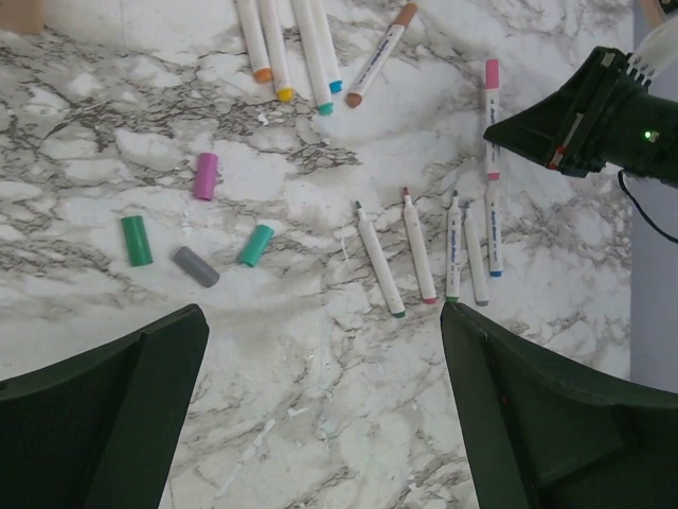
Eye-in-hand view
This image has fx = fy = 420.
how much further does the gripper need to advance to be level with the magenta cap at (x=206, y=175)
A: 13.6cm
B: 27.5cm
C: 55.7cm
A
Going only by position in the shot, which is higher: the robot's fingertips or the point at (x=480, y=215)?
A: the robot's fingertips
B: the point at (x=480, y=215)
B
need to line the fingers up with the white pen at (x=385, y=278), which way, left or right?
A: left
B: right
B
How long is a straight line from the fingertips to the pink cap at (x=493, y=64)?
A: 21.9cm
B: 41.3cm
B
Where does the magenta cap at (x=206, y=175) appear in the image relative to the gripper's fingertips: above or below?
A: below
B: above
B
